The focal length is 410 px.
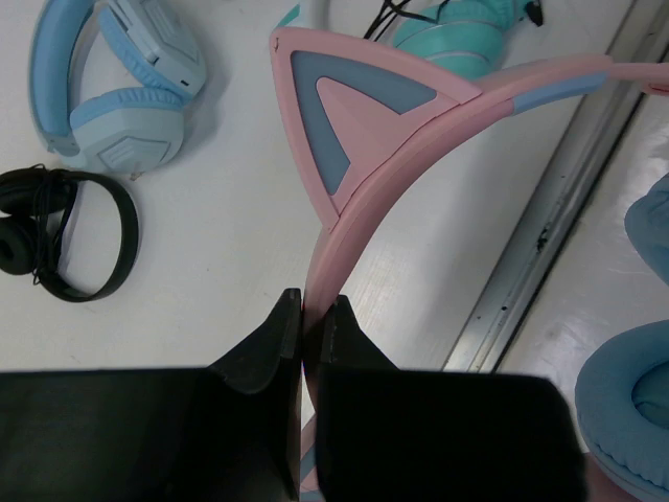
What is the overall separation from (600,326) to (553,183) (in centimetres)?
12.7

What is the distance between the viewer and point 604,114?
34.3cm

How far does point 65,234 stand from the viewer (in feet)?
1.599

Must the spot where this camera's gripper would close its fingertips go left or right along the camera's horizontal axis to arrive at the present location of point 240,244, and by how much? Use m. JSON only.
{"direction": "left", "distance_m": 0.091}

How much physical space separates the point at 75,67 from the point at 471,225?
48.3 cm

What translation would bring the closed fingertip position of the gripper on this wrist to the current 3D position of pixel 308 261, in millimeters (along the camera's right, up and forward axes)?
(-19, 10, 260)

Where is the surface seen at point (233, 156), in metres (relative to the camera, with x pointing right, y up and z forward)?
(-0.106, 0.103, 0.430)

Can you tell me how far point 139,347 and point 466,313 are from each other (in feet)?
1.167

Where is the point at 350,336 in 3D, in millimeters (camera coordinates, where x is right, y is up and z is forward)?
(4, -19, 98)

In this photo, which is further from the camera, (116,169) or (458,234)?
(116,169)

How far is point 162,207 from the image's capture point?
45.3cm

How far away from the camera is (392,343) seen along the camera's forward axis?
0.389 m

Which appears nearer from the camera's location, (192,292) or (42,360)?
(192,292)

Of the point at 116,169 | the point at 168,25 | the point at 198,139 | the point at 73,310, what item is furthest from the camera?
the point at 73,310

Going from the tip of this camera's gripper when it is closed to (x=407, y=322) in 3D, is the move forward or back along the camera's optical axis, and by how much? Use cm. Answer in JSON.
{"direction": "forward", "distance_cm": 23.6}

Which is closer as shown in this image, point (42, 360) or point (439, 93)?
point (439, 93)

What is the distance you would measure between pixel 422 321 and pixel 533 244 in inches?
4.69

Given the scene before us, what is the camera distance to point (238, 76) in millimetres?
428

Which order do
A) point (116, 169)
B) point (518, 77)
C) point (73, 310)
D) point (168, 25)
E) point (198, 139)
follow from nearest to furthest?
point (518, 77), point (168, 25), point (116, 169), point (198, 139), point (73, 310)

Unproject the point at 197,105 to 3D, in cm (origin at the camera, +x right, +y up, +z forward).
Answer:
(-14.8, 16.2, 44.1)

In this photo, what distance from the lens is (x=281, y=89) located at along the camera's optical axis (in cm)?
10.1

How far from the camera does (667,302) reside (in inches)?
12.85

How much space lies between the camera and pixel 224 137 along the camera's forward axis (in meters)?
0.433

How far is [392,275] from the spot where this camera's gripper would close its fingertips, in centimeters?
24.7

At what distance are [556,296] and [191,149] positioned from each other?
387mm

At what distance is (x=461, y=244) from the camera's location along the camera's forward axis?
0.372m

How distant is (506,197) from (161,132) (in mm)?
317
